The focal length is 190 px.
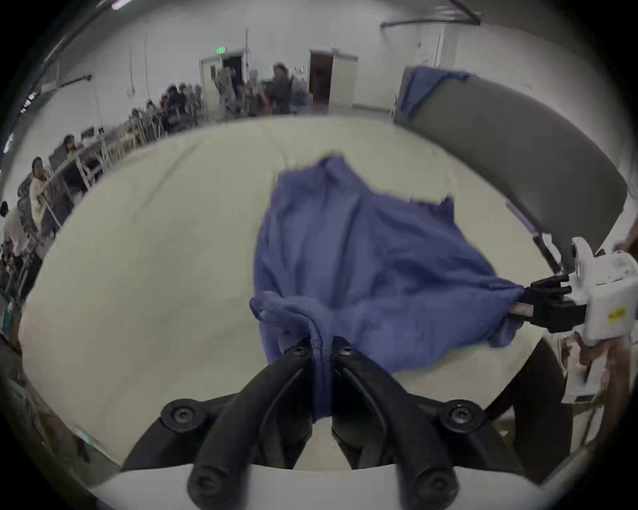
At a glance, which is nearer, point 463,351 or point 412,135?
point 463,351

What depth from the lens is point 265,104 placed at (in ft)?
9.738

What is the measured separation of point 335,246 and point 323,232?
0.032 m

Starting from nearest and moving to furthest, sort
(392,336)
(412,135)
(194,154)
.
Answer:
(392,336) → (194,154) → (412,135)

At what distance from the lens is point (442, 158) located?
69.4 cm

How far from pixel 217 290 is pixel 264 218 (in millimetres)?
132

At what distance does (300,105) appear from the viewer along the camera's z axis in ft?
14.878

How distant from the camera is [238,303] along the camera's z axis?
21.3 cm

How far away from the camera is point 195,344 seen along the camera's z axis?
172 mm

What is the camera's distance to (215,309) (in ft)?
0.667

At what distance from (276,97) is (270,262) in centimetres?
436.8

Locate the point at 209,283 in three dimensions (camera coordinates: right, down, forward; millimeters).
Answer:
(-148, 38, 226)

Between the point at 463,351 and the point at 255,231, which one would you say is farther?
the point at 255,231

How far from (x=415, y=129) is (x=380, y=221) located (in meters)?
1.156

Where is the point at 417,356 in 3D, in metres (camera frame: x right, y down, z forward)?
(0.096, 0.098, 0.151)

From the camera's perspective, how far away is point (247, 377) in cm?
16.0

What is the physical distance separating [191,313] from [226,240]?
0.127 m

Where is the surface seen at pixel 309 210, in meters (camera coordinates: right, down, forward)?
(-0.016, -0.071, 0.287)

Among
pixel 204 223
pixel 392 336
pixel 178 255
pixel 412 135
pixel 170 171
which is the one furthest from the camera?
pixel 412 135

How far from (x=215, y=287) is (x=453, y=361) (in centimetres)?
32.1

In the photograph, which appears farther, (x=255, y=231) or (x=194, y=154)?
(x=194, y=154)

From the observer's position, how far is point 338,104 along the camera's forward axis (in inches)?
215.78

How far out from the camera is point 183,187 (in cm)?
38.1
